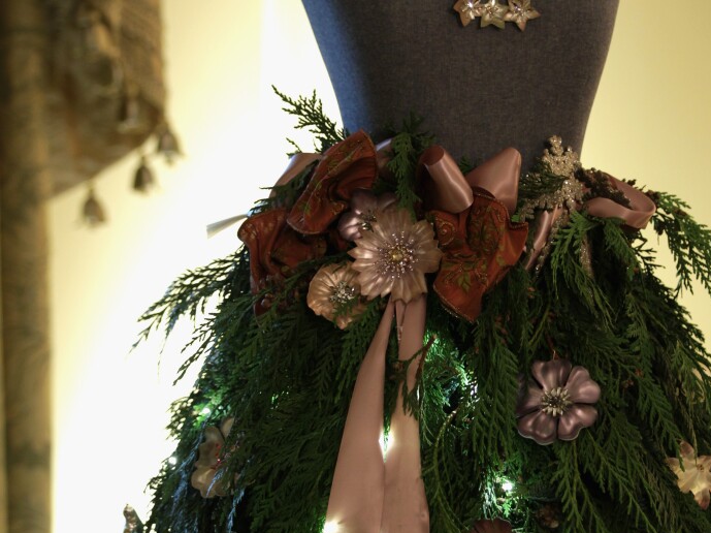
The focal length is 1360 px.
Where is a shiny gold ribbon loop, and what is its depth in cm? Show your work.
Pixel: (444, 182)
Endpoints: (429, 148), (458, 213)
Span in the image = √((458 − 429)² + (213 − 148)²) = 71 px
True span ≈ 6.9 cm
Depth = focal length × true span ÷ span in the image = 1360 × 6.9 ÷ 71 = 132.2 cm
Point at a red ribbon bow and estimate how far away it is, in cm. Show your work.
Pixel: (308, 213)
Endpoints: (252, 289), (367, 136)
Span in the image = √((367 − 252)² + (289 − 136)²) = 191 px
True span ≈ 18.9 cm
Depth = focal length × true span ÷ span in the image = 1360 × 18.9 ÷ 191 = 134.6 cm
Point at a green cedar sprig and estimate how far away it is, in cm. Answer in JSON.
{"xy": [698, 251], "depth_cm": 156.5}
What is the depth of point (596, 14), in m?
1.471
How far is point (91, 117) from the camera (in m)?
0.896
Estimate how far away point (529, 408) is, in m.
1.315
